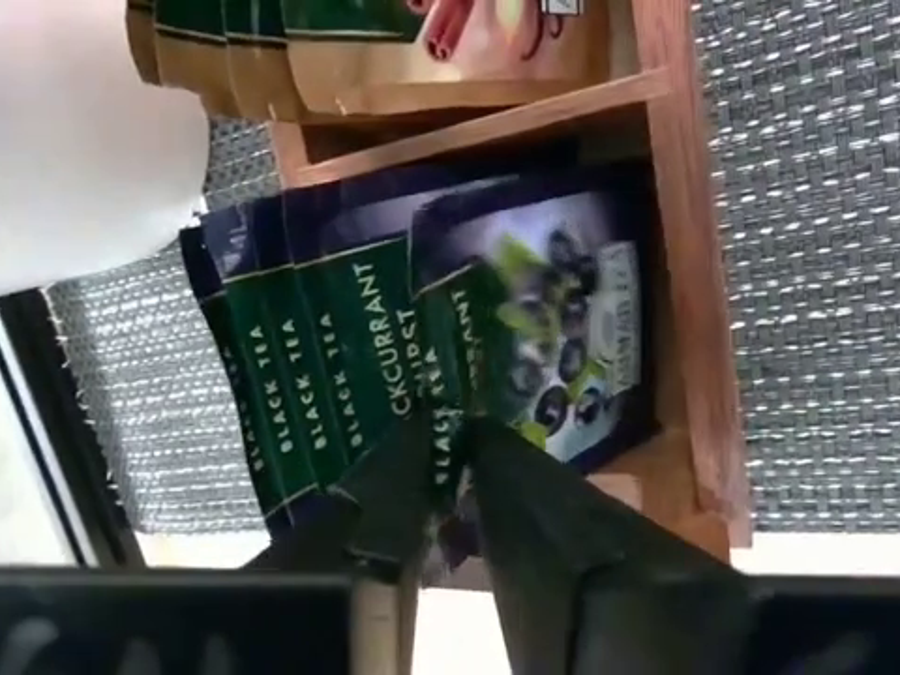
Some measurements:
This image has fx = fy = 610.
Would the wooden tray at (694, 282) have to move rightward in the picture to reach its centre?
Answer: No
Which side edge of the image, right or left, would the white plant pot at (44, 152) reach if pushed sideways along the longest route out?
Answer: Right
